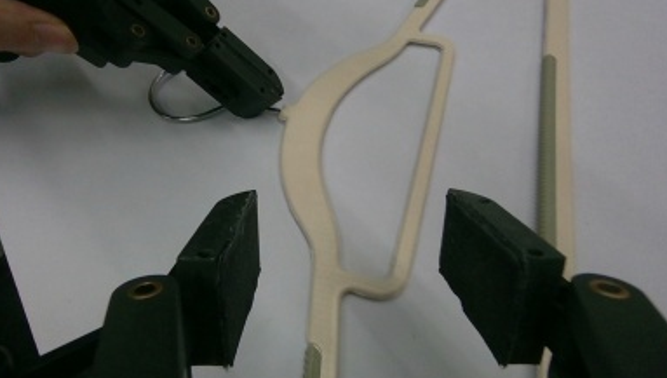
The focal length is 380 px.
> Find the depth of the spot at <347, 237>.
I'd say 153 millimeters.
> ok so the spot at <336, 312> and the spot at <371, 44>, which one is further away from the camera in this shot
The spot at <371, 44>, I'd say.
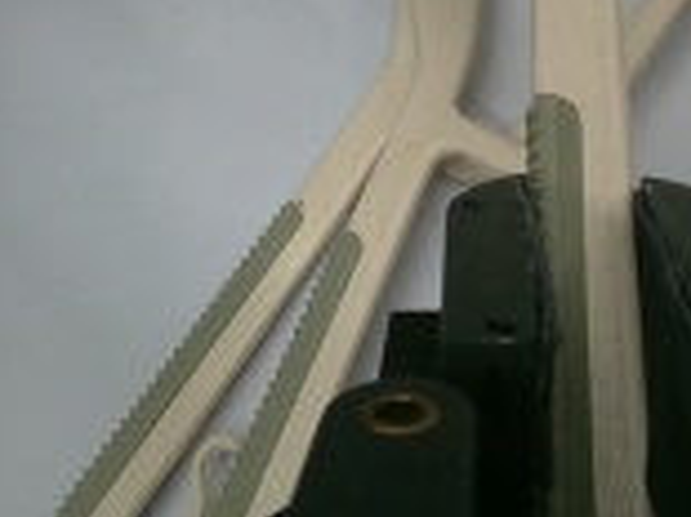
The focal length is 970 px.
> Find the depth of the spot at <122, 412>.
I'd say 188 millimeters.
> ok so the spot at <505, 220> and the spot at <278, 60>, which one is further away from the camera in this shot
The spot at <278, 60>, I'd say.
